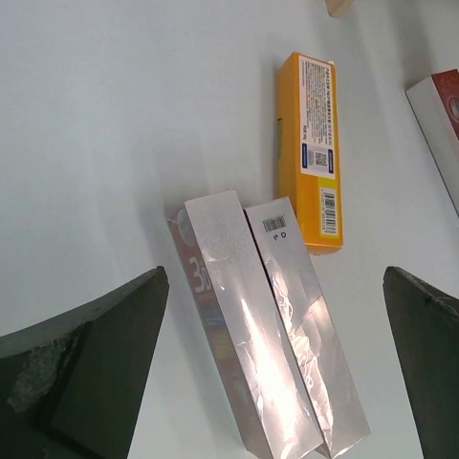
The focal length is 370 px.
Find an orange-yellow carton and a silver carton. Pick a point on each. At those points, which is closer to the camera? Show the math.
Orange-yellow carton: pixel (310, 174), depth: about 33.1 cm
Silver carton: pixel (297, 292), depth: about 28.2 cm
Comparison: 28.2 < 33.1
Answer: silver carton
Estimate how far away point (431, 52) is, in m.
0.519
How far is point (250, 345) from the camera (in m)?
0.255
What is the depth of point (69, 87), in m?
0.289
